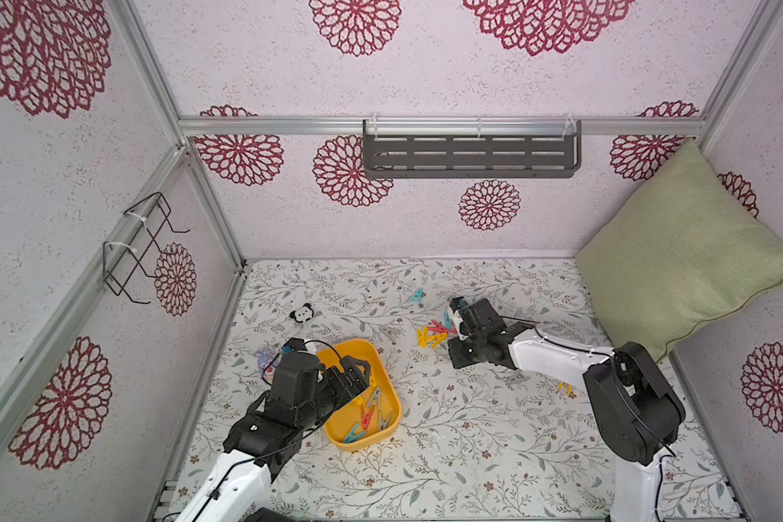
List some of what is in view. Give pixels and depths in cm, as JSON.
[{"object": "green pillow", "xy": [685, 250], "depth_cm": 86.5}, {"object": "black white plush toy", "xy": [301, 314], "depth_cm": 109.0}]
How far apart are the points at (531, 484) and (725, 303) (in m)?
0.521
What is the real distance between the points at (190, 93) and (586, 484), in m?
1.163
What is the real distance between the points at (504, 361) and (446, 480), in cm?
29.7
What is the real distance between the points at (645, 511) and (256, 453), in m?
0.549
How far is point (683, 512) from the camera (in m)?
0.806
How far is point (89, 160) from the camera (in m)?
0.718
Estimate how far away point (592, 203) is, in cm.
115.3
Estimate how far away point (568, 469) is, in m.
0.861
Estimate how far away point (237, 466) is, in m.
0.518
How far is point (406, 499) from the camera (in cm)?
82.6
